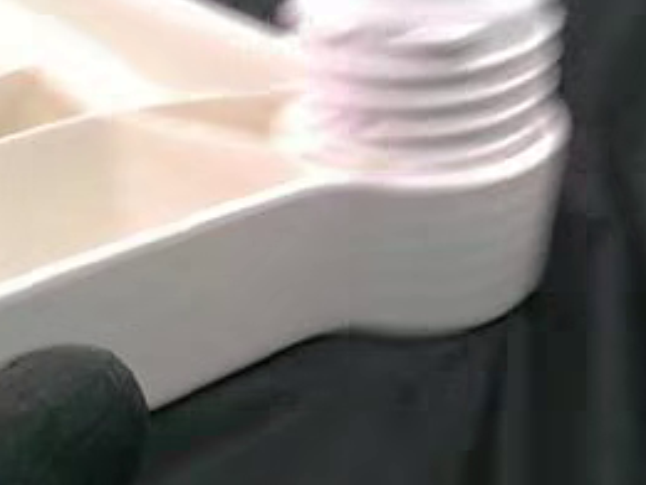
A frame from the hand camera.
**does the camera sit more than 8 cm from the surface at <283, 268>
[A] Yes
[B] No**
A

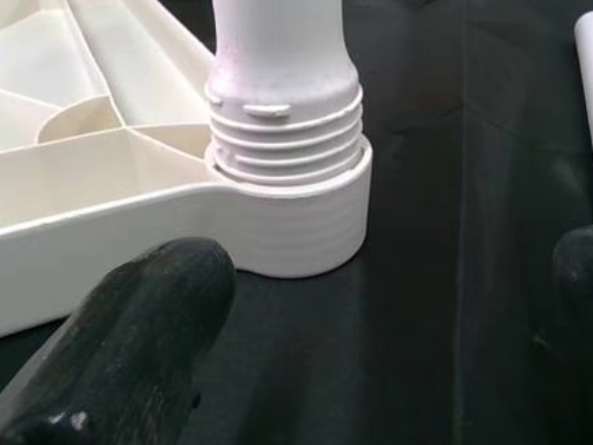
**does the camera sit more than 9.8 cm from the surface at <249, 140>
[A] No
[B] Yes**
B

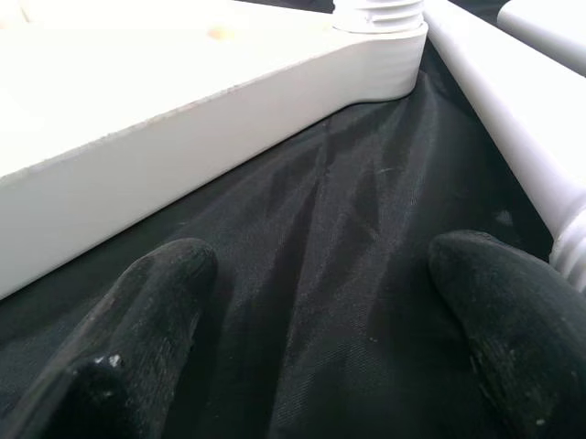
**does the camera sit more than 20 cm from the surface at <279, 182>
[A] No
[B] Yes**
A

